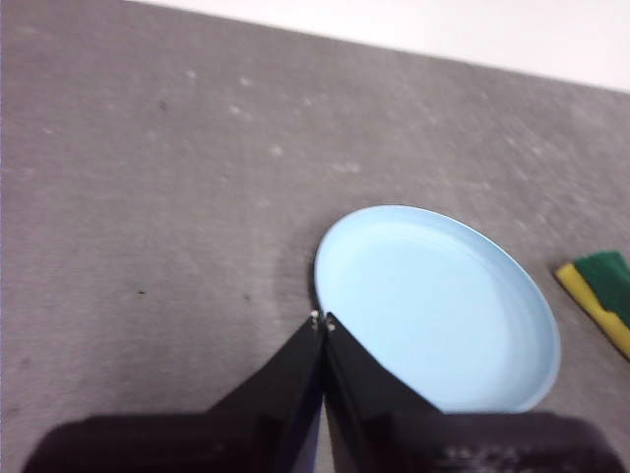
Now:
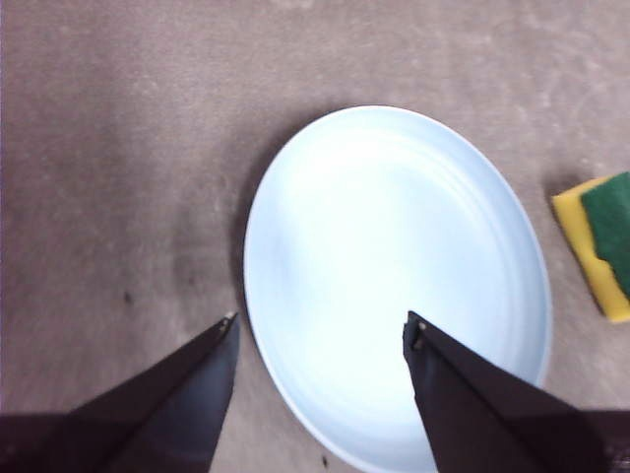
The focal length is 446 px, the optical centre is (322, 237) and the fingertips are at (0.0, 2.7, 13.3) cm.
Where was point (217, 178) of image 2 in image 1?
[300, 245]
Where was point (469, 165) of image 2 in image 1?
[475, 242]
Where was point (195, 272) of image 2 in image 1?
[286, 290]
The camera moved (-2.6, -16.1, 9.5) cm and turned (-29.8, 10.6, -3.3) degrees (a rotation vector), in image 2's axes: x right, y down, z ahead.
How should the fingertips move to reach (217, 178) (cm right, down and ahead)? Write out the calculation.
Same point in image 1: (300, 245)
Lens distortion: small
Corrected for the turn = (300, 245) rotated by (29.8, -10.6, 3.3) degrees = (211, -17)
Shift in y = -17 − 178 = -195 px
Pixels from centre = -17 − 237 = -254 px
Depth = (focal length × move down − pixels from centre × move ahead) / shift = (446 × (-16.1) − (-254) × 9.5) / (-195) = (-7180.6 − (-2413)) / (-195) = -4767.6 / (-195) = 24.4 cm
Right of the camera = (x − centre x) × depth / focal length = (217 − 322) × 24.4 / 446 = -5.7 cm
Down from the camera = (y − centre y) × depth / focal length = (178 − 237) × 24.4 / 446 = -3.2 cm
From the fingertips = (right, down, depth) − fingertips = (-5.7, -3.2, 24.4) − (0.0, 2.7, 13.3) = (-5.7, -5.9, 11.1) cm
Between the fingers? no
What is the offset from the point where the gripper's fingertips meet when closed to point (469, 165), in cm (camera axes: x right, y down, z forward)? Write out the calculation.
Same point in image 1: (475, 242)
Lens distortion: small
Corrected for the turn = (475, 242) rotated by (29.8, -10.6, 3.3) degrees = (406, 2)
Shift in y = 2 − 165 = -163 px
Pixels from centre = 2 − 237 = -235 px
Depth = (focal length × move down − pixels from centre × move ahead) / shift = (446 × (-16.1) − (-235) × 9.5) / (-163) = (-7180.6 − (-2232.5)) / (-163) = -4948.1 / (-163) = 30.4 cm
Right of the camera = (x − centre x) × depth / focal length = (469 − 322) × 30.4 / 446 = 10.0 cm
Down from the camera = (y − centre y) × depth / focal length = (165 − 237) × 30.4 / 446 = -4.9 cm
From the fingertips = (right, down, depth) − fingertips = (10.0, -4.9, 30.4) − (0.0, 2.7, 13.3) = (10.0, -7.6, 17.1) cm
Between the fingers? no
